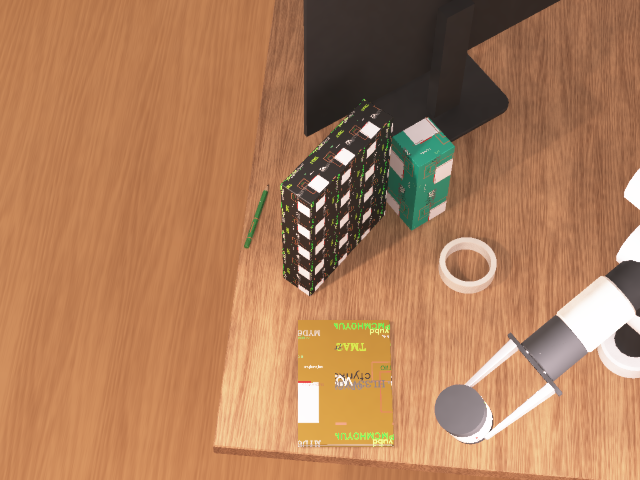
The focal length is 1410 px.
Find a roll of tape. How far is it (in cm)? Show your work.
Position in the image: (473, 246)
Edges: (440, 260), (494, 270)
Size in the image = √((494 - 440)² + (270 - 260)²) = 55 px
True size ≈ 9.0 cm
Depth = focal length × true size / size in the image = 1410 × 9.0 / 55 = 230.7 cm
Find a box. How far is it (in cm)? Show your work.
Position in the image: (335, 196)
Edges: (283, 254), (391, 135)
Size in the image = √((391 - 283)² + (254 - 135)²) = 161 px
True size ≈ 25.8 cm
Depth = focal length × true size / size in the image = 1410 × 25.8 / 161 = 226.0 cm
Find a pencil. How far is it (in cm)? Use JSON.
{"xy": [256, 218], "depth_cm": 237.4}
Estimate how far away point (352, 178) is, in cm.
215.3
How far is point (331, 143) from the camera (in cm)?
212.3
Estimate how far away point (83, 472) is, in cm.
300.6
